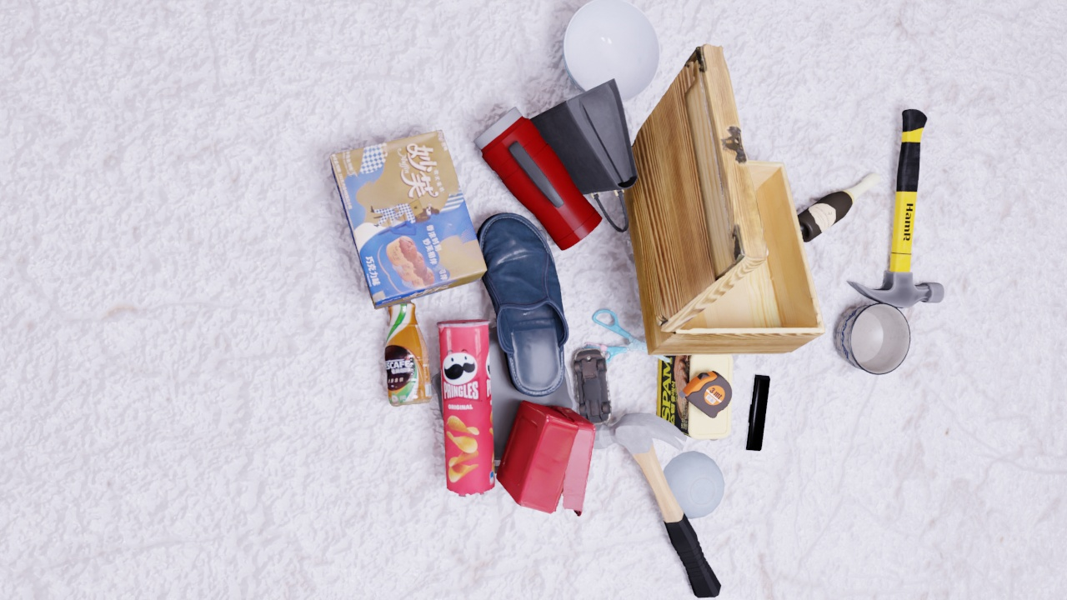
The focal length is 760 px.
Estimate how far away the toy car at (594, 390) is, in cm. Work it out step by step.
Endpoints: (587, 347), (595, 423)
Real span ≈ 11.3 cm
Apparent span = √((595 − 587)² + (423 − 347)²) = 76 px
Distance from the camera = focal length × real span ÷ apparent span = 760 × 11.3 ÷ 76 = 113.0 cm
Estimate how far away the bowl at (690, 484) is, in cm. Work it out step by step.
Endpoints: (681, 453), (712, 511)
Real span ≈ 10.3 cm
Apparent span = √((712 − 681)² + (511 − 453)²) = 66 px
Distance from the camera = focal length × real span ÷ apparent span = 760 × 10.3 ÷ 66 = 118.6 cm
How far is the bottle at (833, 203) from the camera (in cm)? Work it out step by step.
Endpoints: (801, 229), (878, 177)
Real span ≈ 15.1 cm
Apparent span = √((878 − 801)² + (229 − 177)²) = 93 px
Distance from the camera = focal length × real span ÷ apparent span = 760 × 15.1 ÷ 93 = 123.4 cm
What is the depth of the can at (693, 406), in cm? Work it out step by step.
Endpoints: (695, 355), (696, 439)
Real span ≈ 12.5 cm
Apparent span = √((696 − 695)² + (439 − 355)²) = 84 px
Distance from the camera = focal length × real span ÷ apparent span = 760 × 12.5 ÷ 84 = 113.1 cm
